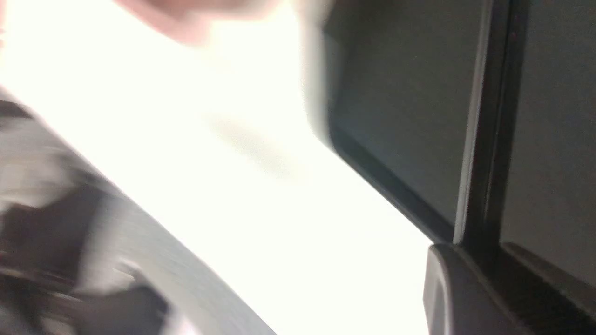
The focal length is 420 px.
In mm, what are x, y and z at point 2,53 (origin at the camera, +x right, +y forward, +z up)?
(-479, 662, 191)

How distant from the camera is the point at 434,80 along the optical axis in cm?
30.6

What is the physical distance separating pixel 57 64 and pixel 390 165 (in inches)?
19.94

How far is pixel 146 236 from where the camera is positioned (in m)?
0.492

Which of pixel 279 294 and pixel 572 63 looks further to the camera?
pixel 279 294

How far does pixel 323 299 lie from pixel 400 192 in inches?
4.73

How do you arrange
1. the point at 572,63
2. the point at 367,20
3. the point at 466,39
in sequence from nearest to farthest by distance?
1. the point at 572,63
2. the point at 466,39
3. the point at 367,20

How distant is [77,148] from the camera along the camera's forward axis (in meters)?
0.575

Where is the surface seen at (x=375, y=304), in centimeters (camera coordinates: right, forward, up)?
(5.6, 34.0, -10.4)

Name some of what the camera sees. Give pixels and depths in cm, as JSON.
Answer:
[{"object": "tray", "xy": [396, 93], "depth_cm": 32.3}]

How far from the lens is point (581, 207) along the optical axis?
0.259 m

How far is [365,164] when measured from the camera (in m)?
0.338

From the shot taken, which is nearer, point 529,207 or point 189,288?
point 529,207

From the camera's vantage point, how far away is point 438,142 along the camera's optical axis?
306 mm

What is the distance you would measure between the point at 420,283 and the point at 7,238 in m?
0.304

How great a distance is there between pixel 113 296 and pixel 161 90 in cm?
22.4

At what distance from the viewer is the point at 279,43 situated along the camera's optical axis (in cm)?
38.4

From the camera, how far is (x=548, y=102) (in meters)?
0.267
